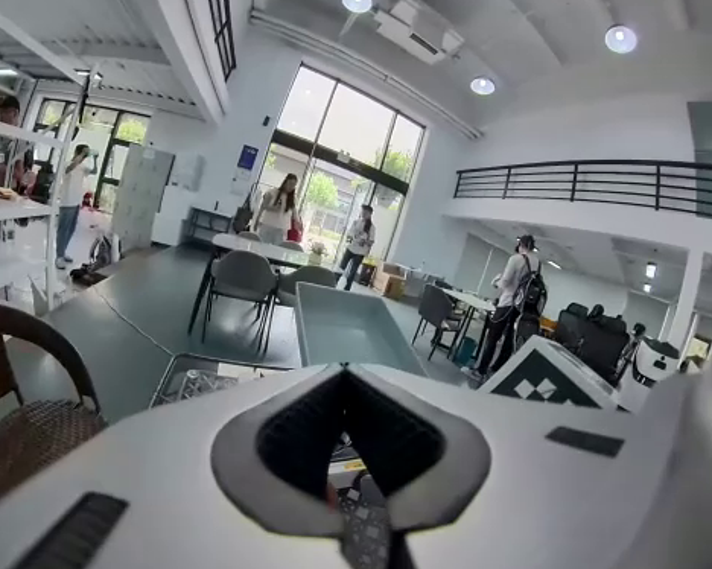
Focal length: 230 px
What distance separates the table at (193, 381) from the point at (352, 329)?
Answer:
Approximately 0.44m.
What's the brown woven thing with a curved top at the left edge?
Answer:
It's a chair with a woven seat.
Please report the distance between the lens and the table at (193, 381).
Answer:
The camera is 0.50m from the table at (193, 381).
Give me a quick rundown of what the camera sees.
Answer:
It's a bright, high-ceilinged indoor space with tables, chairs and several people standing around. The gripper's jaws fill the bottom of the view, and big windows at the back show greenery outside. A railed upper level runs along the right side.
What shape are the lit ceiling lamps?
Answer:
Round
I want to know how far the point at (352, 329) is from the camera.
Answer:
Maybe 0.43m.
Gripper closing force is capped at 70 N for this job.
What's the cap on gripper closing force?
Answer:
The closing force is capped at 70 N.
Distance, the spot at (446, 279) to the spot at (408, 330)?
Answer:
Around 3.40m, point to point.
